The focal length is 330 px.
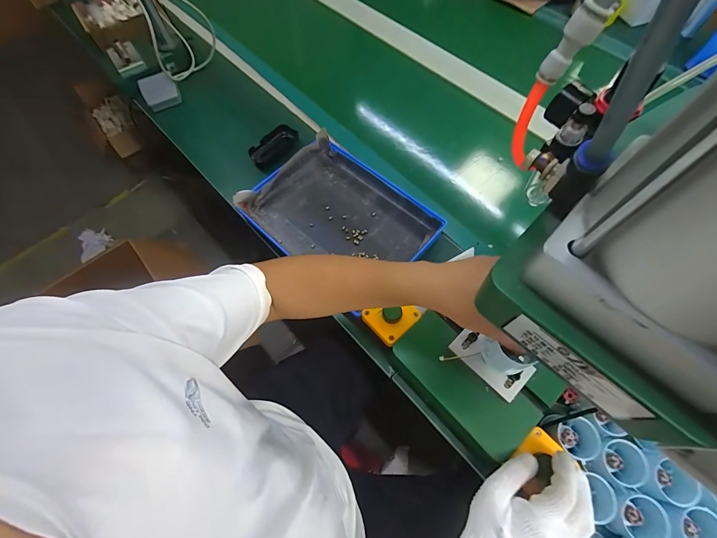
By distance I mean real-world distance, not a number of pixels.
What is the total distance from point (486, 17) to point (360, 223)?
3.676 ft

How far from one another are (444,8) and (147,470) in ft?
5.155

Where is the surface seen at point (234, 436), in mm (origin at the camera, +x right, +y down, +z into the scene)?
(-121, 163, 324)

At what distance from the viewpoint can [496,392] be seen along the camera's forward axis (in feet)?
1.415

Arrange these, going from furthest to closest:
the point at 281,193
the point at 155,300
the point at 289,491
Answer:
the point at 281,193 > the point at 289,491 > the point at 155,300

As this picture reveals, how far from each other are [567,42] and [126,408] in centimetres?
36.1

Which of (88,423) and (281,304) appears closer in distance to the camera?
(88,423)

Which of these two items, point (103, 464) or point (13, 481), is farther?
point (103, 464)

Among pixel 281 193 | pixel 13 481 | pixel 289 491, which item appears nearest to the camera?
pixel 13 481

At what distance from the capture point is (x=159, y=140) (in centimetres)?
149.9

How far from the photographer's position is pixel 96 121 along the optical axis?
159.8 centimetres

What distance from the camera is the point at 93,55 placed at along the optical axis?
2.649 feet

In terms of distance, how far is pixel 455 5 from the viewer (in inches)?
47.52

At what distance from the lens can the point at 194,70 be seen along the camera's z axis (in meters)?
0.840

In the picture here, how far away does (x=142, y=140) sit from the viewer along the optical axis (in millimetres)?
1527

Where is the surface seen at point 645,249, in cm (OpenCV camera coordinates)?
(12.0, -0.8, 13.9)

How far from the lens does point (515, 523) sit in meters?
0.345

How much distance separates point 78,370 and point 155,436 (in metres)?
0.067

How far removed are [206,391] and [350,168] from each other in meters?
0.501

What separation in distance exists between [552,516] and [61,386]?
436 millimetres

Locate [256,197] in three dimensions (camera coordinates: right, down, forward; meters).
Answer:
(-0.196, -0.136, 0.633)

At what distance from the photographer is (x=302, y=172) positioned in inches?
26.49

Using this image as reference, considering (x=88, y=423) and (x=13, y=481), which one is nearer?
(x=13, y=481)
